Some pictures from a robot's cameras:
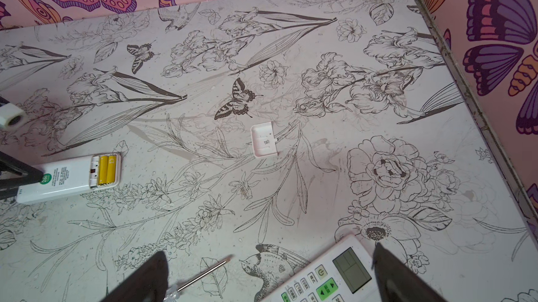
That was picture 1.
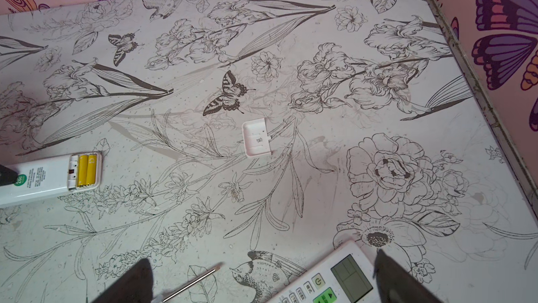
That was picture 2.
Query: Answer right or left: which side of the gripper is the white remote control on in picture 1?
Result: left
